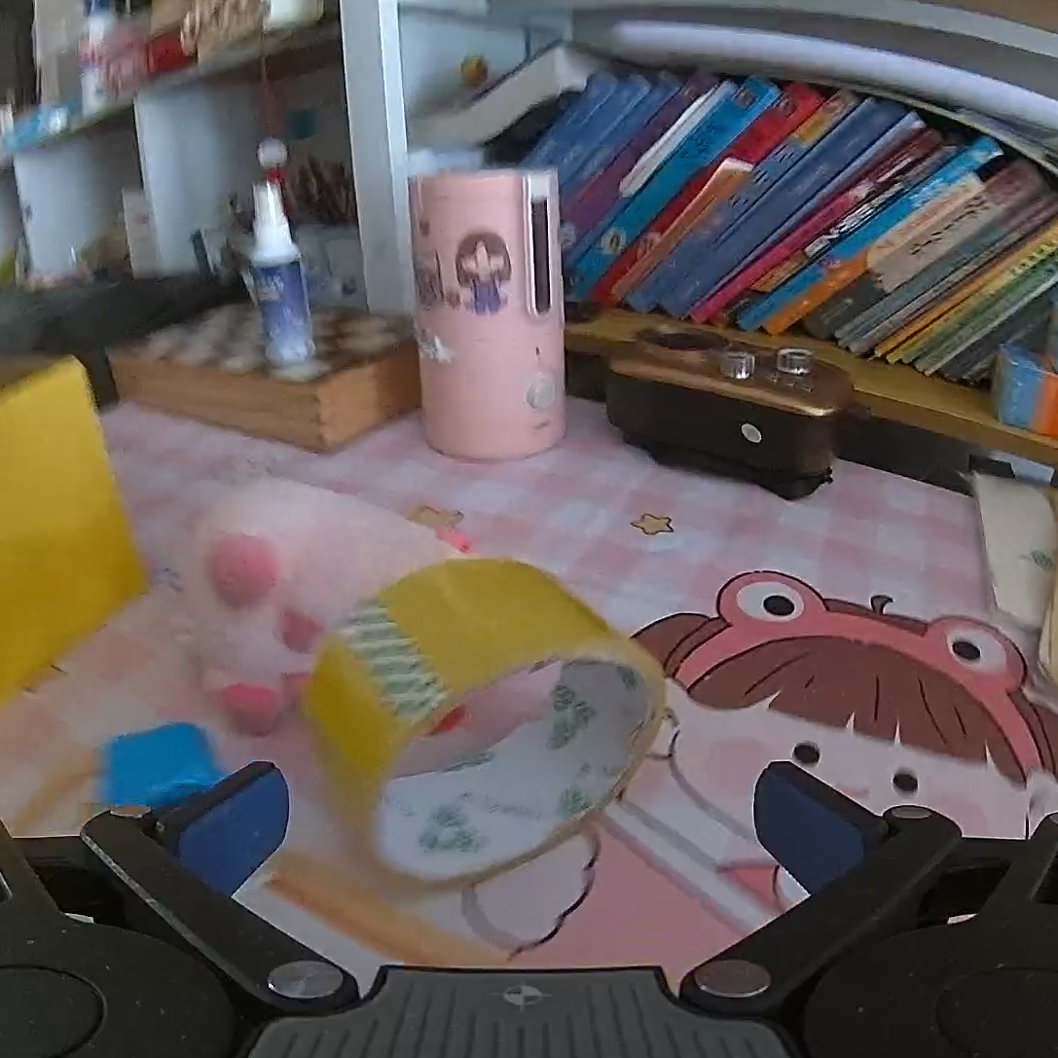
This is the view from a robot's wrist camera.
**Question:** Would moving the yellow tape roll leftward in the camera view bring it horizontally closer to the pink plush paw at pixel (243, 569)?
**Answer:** yes

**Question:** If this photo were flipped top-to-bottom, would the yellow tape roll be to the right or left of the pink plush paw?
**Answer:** right

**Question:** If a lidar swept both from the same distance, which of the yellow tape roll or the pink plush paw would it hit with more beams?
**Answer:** the yellow tape roll

